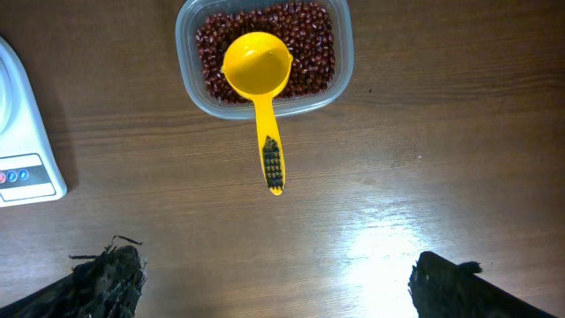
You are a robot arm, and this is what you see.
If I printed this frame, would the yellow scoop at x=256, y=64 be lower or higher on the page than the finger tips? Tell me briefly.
The yellow scoop at x=256, y=64 is higher in the frame.
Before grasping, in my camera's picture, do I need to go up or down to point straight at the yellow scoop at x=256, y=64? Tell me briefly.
Camera frame says up.
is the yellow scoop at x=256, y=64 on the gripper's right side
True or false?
False.
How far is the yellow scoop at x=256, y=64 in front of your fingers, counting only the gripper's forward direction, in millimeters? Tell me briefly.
220 millimeters from the fingertips.
